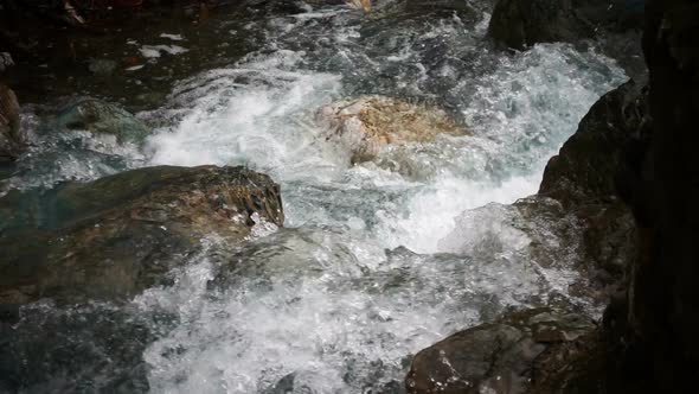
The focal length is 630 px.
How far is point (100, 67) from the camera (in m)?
7.57
